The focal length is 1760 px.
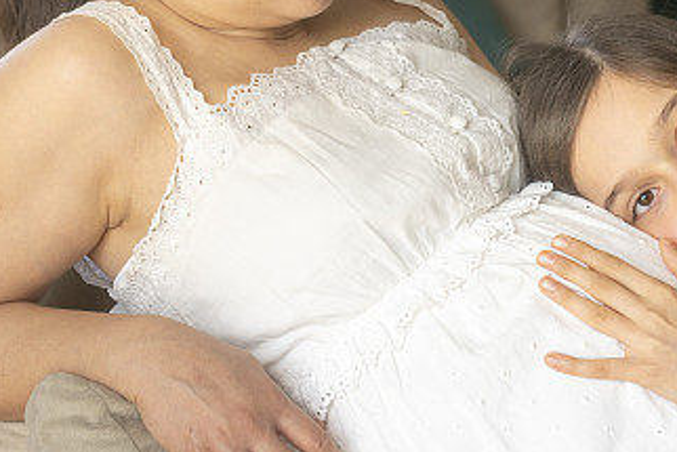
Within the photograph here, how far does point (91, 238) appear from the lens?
1370mm

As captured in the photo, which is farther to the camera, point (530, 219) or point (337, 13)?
point (337, 13)

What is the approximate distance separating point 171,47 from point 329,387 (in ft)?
1.04

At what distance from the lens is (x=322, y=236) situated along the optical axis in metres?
1.34

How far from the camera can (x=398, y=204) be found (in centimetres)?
137

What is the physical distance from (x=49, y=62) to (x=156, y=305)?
0.20 meters

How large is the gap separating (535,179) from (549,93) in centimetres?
9

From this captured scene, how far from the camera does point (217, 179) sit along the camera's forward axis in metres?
1.35

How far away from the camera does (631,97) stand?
4.64 ft

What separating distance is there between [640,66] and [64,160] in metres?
0.47

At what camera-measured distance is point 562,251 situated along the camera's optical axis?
1.33m

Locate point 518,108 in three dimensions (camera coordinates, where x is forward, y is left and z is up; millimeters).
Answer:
(1527, -157, 103)

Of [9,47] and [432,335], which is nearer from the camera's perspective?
[432,335]

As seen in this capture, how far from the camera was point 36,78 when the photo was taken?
1.34 metres

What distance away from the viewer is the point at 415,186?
54.6 inches

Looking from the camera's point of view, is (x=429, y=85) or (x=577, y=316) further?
(x=429, y=85)

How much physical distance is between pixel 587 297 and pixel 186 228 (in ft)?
1.02

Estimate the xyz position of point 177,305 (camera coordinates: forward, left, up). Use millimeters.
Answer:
(1368, 124, -62)

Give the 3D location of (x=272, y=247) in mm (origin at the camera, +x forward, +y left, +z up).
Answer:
(1341, 50, -16)

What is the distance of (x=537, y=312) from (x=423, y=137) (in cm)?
21

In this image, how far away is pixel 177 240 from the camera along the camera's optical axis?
1353 millimetres
